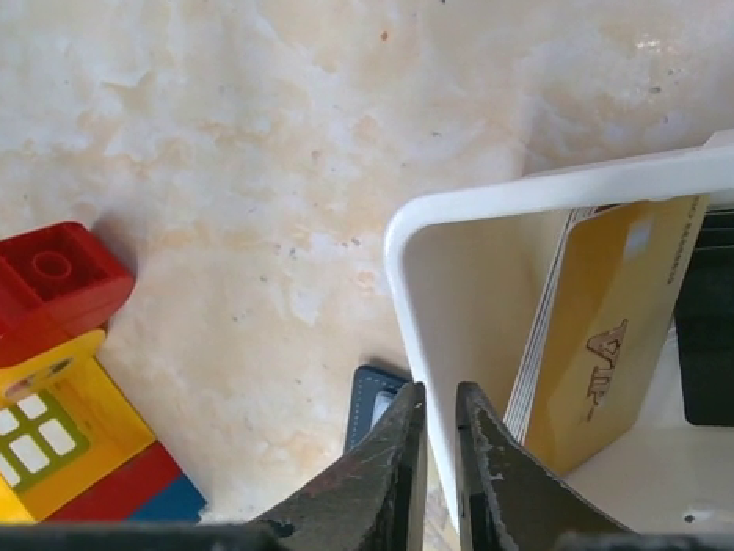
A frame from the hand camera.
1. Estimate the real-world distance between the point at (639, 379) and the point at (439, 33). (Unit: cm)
11.5 cm.
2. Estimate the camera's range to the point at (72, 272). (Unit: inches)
11.0 in.
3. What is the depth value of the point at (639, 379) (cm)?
18.4 cm.
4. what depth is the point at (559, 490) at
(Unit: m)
0.084 m.
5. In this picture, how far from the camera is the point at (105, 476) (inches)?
12.3 in.
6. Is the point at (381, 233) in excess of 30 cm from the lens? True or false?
False.
